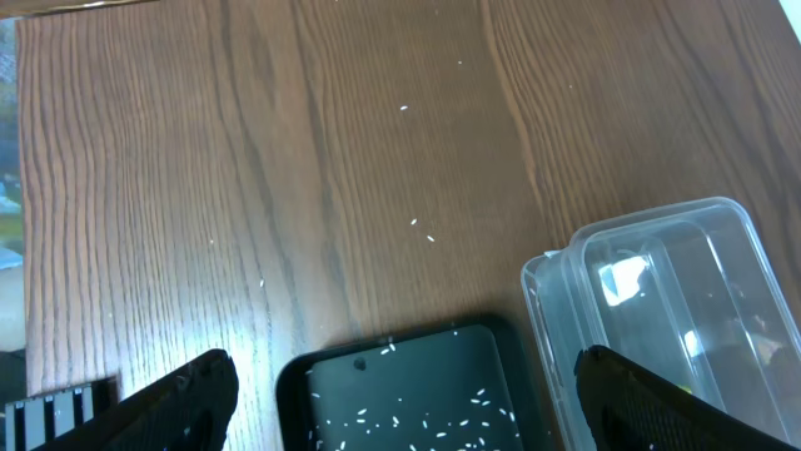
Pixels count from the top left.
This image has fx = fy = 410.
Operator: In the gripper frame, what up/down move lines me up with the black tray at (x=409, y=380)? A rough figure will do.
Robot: down: 7 in
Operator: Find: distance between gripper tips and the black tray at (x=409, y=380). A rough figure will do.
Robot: about 10 in
